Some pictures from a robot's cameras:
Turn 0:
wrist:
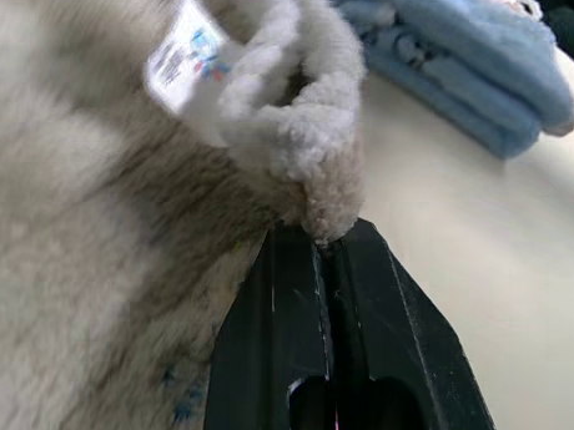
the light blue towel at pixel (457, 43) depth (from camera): 25.5 cm.
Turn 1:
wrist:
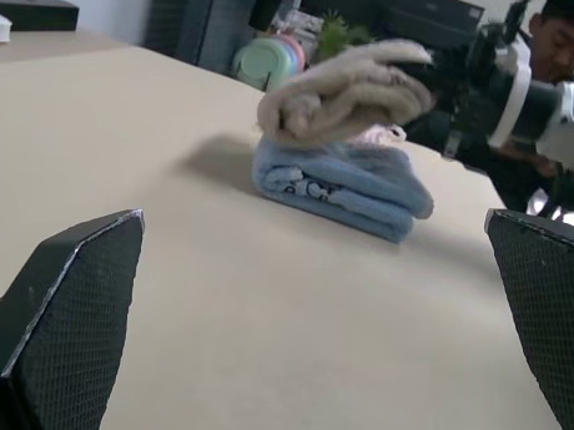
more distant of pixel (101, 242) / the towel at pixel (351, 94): The towel at pixel (351, 94).
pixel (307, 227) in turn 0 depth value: 8.0 cm.
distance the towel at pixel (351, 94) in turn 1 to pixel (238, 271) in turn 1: 16.8 cm.
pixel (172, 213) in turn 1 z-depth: 32.7 cm.
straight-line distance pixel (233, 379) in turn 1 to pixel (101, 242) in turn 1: 14.5 cm.
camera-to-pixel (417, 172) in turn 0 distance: 21.4 cm.
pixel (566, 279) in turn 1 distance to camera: 7.7 cm.
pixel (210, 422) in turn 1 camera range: 18.7 cm.
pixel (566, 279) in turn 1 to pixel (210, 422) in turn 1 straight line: 14.8 cm.
